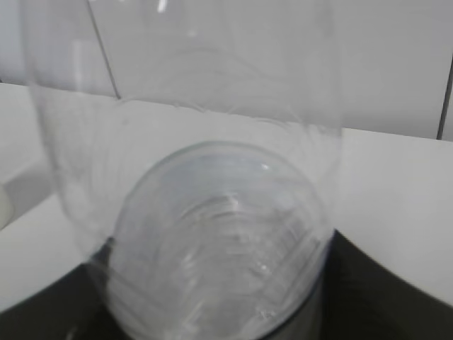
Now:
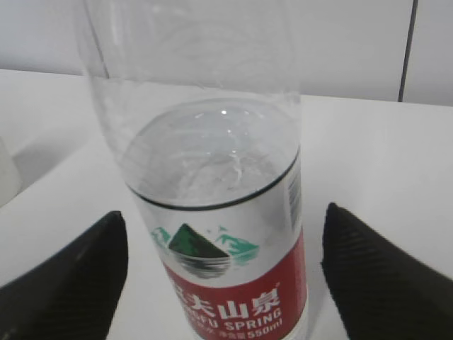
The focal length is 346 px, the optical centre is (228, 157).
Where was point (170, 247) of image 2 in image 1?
moved
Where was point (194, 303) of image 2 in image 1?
out of view
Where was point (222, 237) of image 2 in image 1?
out of view
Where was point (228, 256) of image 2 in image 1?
out of view
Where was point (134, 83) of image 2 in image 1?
[145, 105]
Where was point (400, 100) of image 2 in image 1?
[439, 137]
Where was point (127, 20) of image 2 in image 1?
[140, 39]
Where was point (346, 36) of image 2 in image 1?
[378, 63]
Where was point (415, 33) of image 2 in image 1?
out of view
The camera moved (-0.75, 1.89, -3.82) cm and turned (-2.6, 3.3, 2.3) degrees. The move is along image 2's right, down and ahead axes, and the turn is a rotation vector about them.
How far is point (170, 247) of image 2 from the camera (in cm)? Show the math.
Match in image 1: it moved, so can't triangulate
Estimated depth ~ 12.0 cm
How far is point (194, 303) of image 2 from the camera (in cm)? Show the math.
Match in image 1: out of view, so can't triangulate
Estimated depth ~ 14.0 cm
